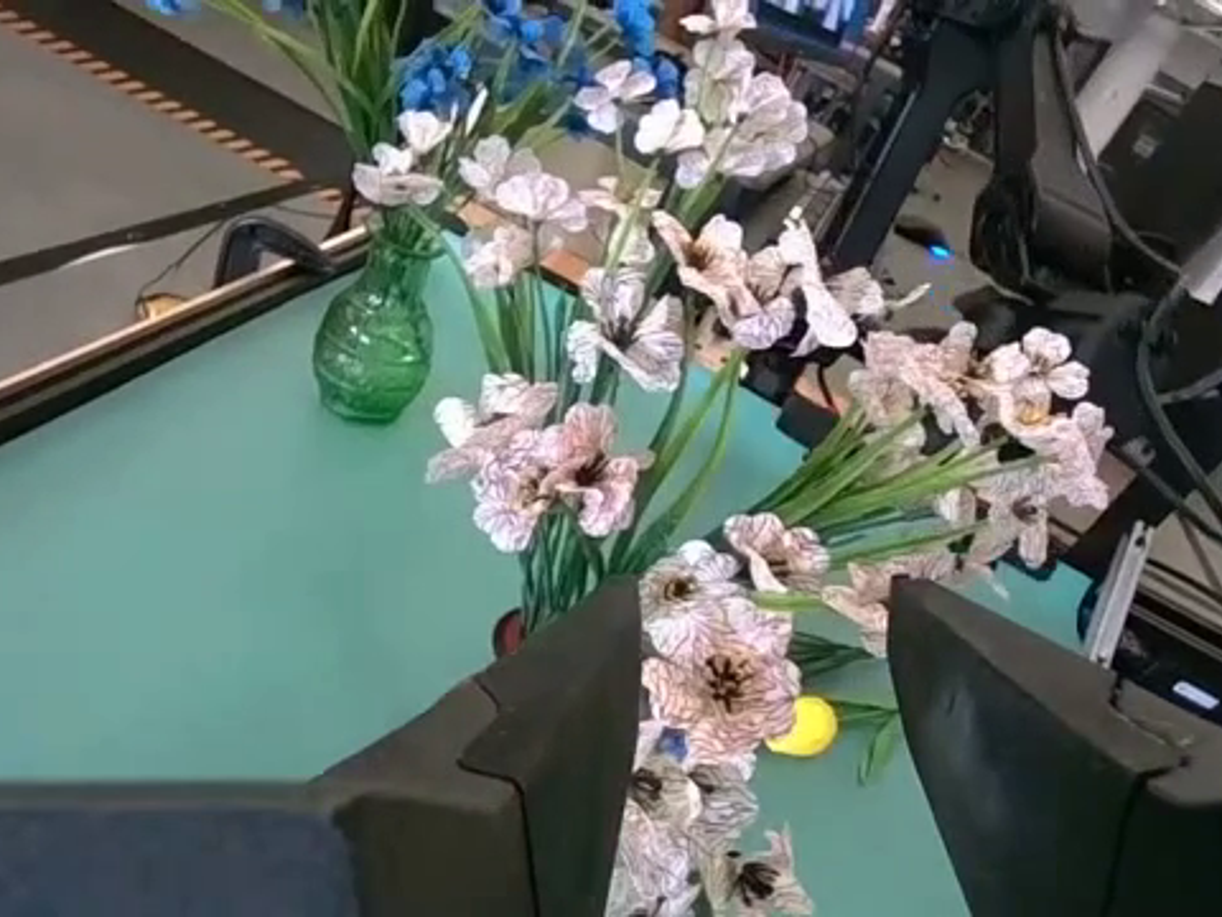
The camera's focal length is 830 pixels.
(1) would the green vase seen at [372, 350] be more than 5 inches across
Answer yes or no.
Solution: no
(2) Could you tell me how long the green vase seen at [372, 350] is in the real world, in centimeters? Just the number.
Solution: 11.9
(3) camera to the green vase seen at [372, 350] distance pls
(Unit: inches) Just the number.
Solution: 20.9
